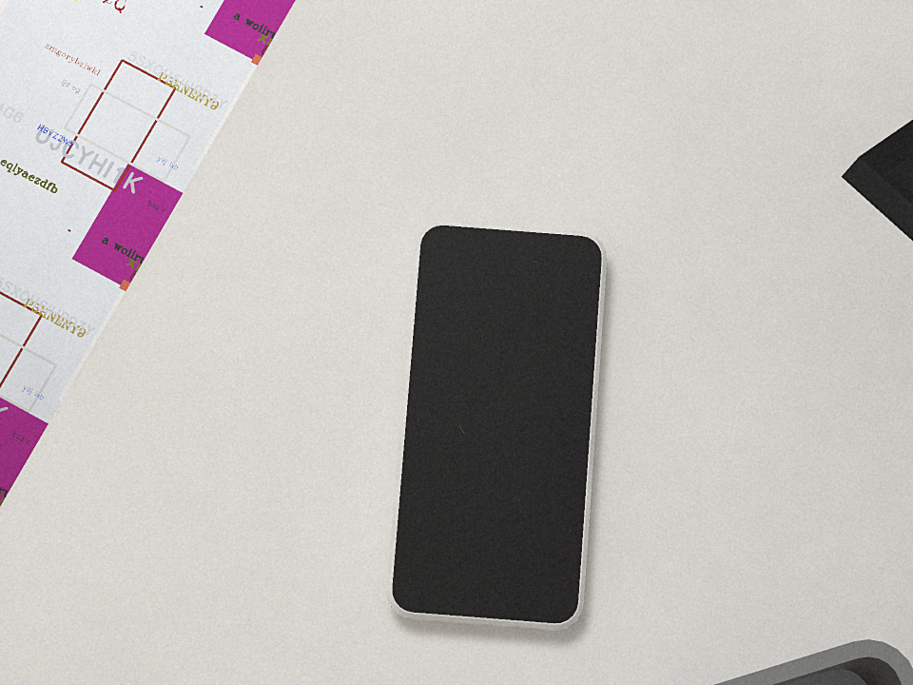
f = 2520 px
**Question:** For my lab report, what is the width of the phone near (497, 426) (centimetres)? Reply in plain English.
**Answer:** roughly 7.0 cm

**Question:** What's the real length of the phone near (497, 426), longest dimension (centimetres)? Reply in plain English.
**Answer:** It comes to about 14.5 cm.

**Question:** Find the depth of the phone near (497, 426). Answer in centimetres. Reply in plain English.
**Answer:** About 90.2 cm.

